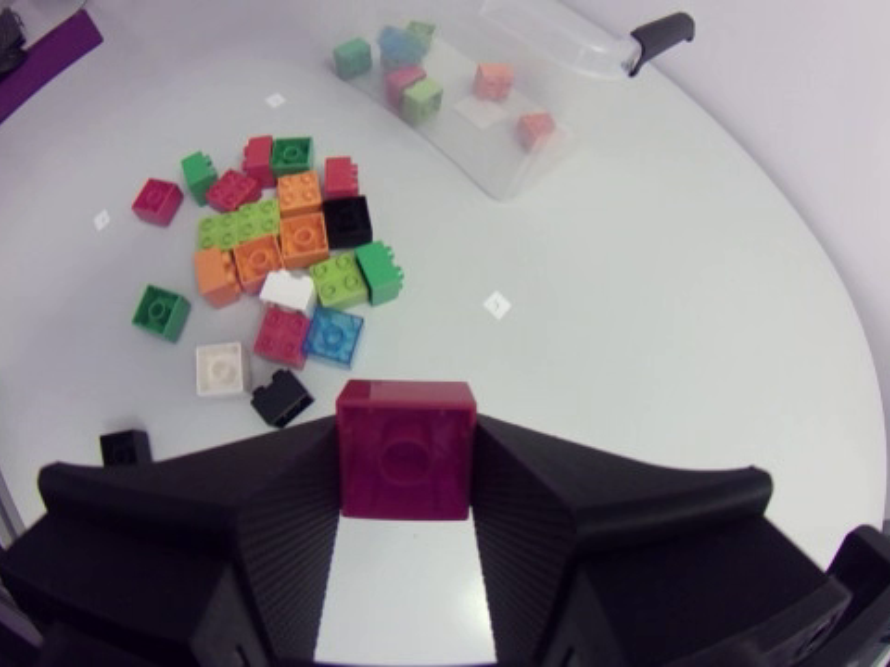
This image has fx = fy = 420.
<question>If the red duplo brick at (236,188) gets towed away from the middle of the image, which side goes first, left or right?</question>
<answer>left</answer>
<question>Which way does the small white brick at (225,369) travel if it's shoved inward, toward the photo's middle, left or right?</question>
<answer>right</answer>
